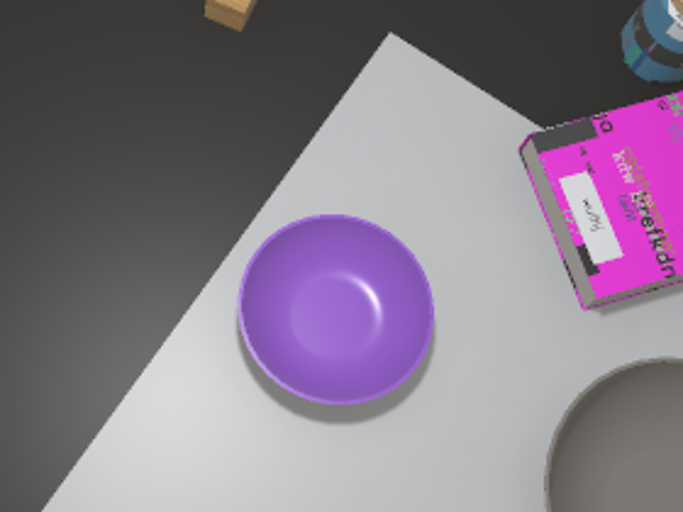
the book located at (674,188) distance from lens: 44.4 in
Distance (the book located at (674,188), the bowl located at (335,308)): 10.8 in
the bowl located at (335,308) depth from viewpoint: 43.0 in
measured depth of pixel (113,115): 44.1 in
pixel (106,330) depth estimate: 42.0 in
estimated depth of pixel (354,323): 43.0 in
pixel (259,266) camera distance: 42.2 in
line length pixel (106,330) to pixel (620,286): 15.1 in
